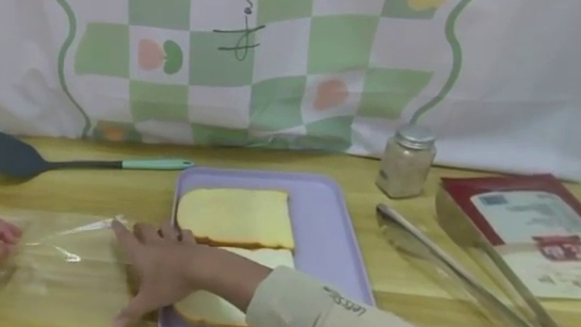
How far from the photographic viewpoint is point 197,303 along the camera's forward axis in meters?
0.545

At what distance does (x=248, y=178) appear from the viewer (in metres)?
0.747

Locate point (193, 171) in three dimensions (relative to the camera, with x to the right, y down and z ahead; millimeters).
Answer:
(-134, 15, 744)

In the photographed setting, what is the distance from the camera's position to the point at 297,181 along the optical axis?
2.486 feet

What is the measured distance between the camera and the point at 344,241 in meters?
0.668

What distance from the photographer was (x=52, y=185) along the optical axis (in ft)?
2.254

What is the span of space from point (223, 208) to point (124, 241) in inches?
6.60

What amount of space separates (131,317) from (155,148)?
35.2 cm

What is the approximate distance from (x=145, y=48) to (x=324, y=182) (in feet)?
1.049

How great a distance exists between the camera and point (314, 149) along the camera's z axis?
850mm

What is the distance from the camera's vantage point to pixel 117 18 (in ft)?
2.039

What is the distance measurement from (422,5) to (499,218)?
11.97 inches

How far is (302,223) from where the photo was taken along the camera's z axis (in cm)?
67.9

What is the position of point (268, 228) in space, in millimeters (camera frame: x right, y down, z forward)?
(-27, 89, 662)

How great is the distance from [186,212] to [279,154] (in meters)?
0.222

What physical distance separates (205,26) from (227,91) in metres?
0.108

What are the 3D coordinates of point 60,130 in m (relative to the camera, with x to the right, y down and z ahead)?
(-0.356, -0.055, 0.761)

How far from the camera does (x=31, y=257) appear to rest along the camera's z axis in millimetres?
577
